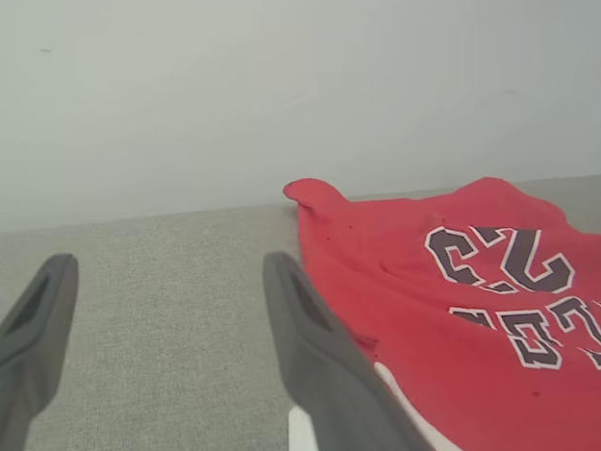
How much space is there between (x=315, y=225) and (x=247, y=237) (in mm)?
63

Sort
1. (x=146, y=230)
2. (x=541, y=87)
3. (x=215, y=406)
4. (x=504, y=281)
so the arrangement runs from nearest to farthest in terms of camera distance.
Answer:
1. (x=215, y=406)
2. (x=504, y=281)
3. (x=146, y=230)
4. (x=541, y=87)

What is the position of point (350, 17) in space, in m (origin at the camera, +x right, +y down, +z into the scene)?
(0.061, -0.266, 0.638)

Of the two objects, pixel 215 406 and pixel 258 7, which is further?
pixel 258 7

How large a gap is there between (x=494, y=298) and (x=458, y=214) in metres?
0.11

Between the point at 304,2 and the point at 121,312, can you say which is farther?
the point at 304,2

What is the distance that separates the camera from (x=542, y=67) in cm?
78.0

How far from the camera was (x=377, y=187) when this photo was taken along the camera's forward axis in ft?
2.53

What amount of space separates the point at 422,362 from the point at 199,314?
0.481 ft

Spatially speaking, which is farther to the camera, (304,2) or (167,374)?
(304,2)

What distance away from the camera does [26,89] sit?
1.720ft

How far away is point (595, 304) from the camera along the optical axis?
37.4 cm

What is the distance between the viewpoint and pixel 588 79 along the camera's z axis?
2.686 feet

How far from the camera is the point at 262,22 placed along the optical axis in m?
0.60

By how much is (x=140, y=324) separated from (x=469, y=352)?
0.21 m

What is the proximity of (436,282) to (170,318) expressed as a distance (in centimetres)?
19.6

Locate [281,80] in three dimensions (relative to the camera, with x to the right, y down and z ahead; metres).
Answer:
(-0.026, -0.192, 0.640)

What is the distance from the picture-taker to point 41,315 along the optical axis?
0.253 ft

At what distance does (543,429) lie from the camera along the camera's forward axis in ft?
0.91

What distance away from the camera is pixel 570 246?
403mm

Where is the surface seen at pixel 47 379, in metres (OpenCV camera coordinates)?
(-0.045, 0.028, 0.078)

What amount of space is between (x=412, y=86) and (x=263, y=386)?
0.55 m

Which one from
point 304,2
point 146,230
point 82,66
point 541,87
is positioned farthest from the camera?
point 541,87
